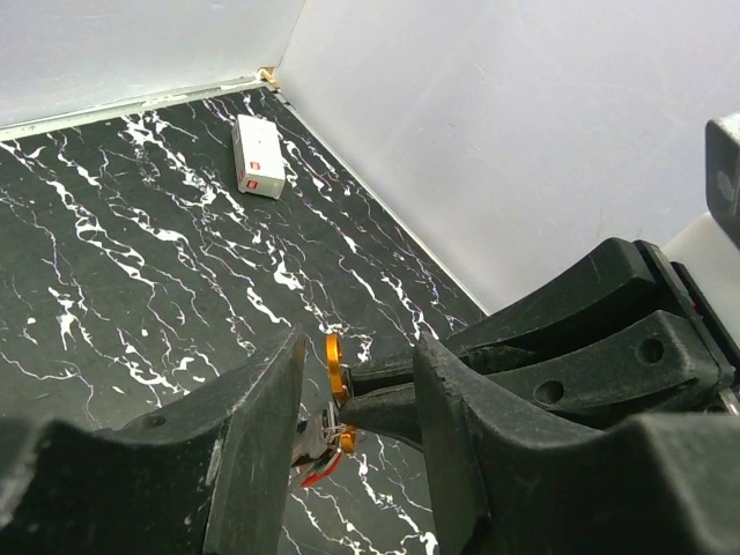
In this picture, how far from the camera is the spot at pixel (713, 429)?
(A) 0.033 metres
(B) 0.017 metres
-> (A) 0.033 metres
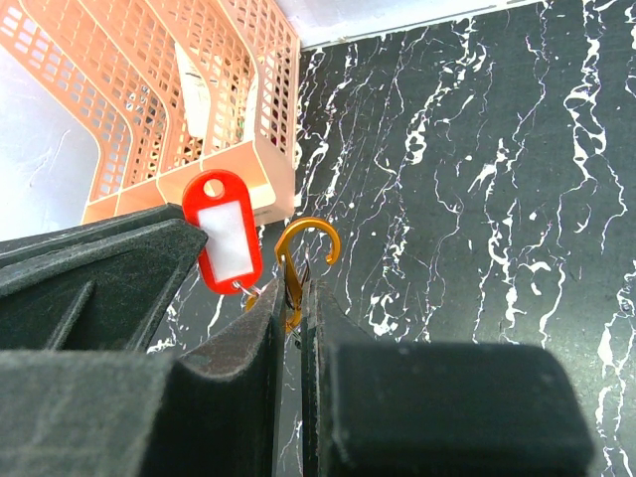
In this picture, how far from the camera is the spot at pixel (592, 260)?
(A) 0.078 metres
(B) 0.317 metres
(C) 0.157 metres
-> (B) 0.317 metres
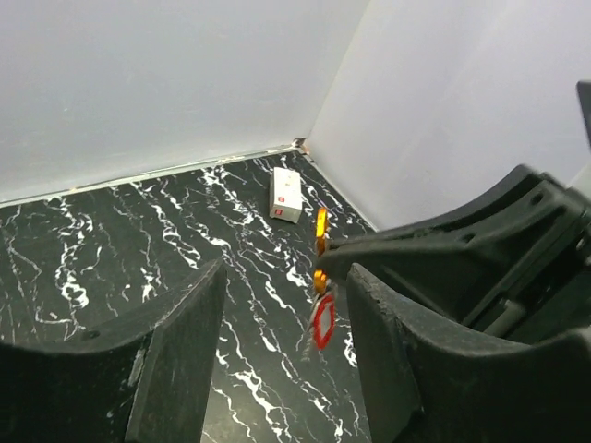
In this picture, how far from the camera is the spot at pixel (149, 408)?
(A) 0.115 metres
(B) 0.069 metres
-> (B) 0.069 metres
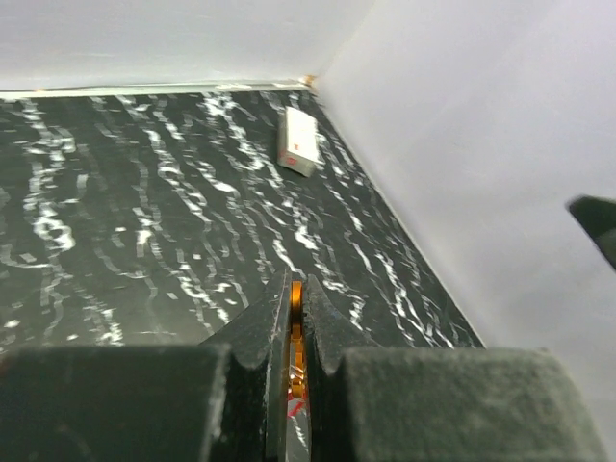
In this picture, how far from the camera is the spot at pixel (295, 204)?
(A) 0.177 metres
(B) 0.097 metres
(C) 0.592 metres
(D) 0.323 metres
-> (C) 0.592 metres
